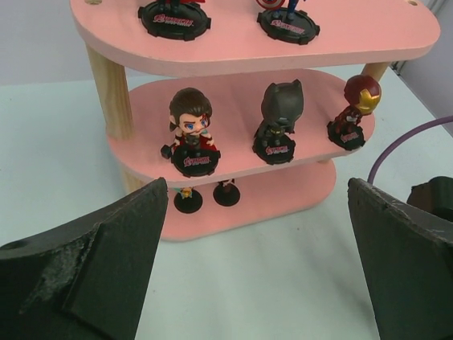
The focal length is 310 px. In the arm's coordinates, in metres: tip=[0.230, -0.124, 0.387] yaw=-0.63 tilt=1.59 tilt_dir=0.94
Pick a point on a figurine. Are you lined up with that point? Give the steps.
Figurine: at (363, 92)
Where the gripper would land if lowered straight down: (207, 338)
Error right in the image ≈ 0.152 m
Error up in the image ≈ 0.220 m
Image right, in the arm's axes = (cos(yaw), sin(yaw)) = (cos(-0.63), sin(-0.63)) = (0.808, -0.589)
Image up, in the arm's axes = (-sin(yaw), cos(yaw)) = (0.589, 0.808)
Move = error right × image right + error up × image up = 0.152 × (0.808, -0.589) + 0.220 × (0.589, 0.808) = (0.252, 0.088) m
Target = tip + move = (0.230, -0.124) + (0.252, 0.088) = (0.482, -0.036) m
Distance to move = √(0.252² + 0.088²) = 0.267 m
Lined up (within 0.02 m)? 0.267 ≥ 0.02, so no
